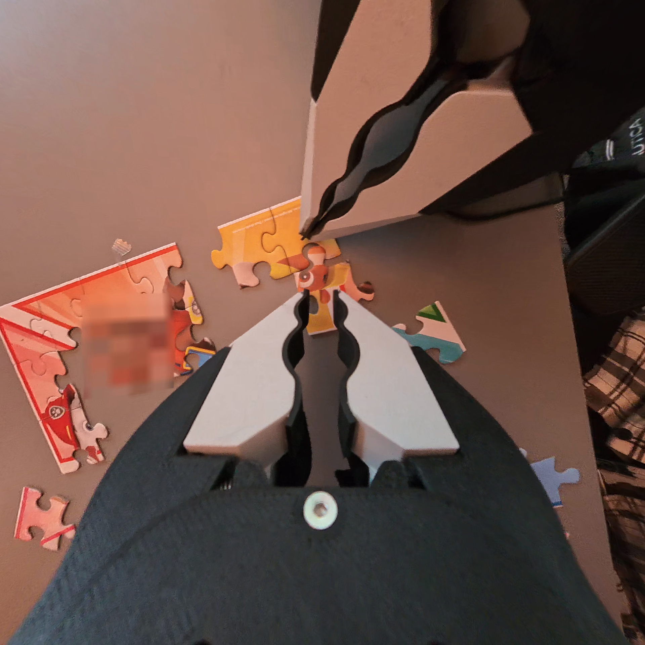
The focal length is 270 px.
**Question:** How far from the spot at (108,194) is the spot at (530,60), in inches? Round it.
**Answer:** Estimated: 8 in.

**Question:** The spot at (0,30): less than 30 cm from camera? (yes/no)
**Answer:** yes

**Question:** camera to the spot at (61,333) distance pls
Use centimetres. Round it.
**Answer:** Approximately 17 cm.

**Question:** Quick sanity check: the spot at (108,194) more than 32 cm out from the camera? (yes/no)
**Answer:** no

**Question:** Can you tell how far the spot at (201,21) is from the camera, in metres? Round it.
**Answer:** Maybe 0.15 m.

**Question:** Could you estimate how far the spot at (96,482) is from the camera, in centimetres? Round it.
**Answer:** 18 cm, roughly.

